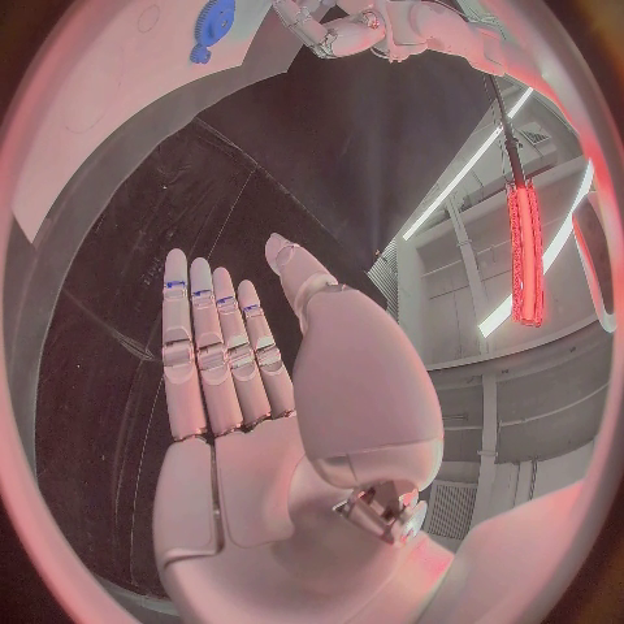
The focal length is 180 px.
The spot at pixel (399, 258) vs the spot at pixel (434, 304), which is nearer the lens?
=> spot at pixel (399, 258)
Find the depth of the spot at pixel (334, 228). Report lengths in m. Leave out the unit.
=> 1.0
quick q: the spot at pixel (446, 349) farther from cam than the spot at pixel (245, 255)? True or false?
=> True.
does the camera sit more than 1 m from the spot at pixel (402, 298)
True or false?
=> True.
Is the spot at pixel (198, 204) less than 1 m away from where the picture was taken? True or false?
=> True.
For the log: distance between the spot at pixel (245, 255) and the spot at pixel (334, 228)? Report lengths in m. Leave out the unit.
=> 0.5
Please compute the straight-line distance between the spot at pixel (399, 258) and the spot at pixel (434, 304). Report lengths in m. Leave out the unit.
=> 1.0
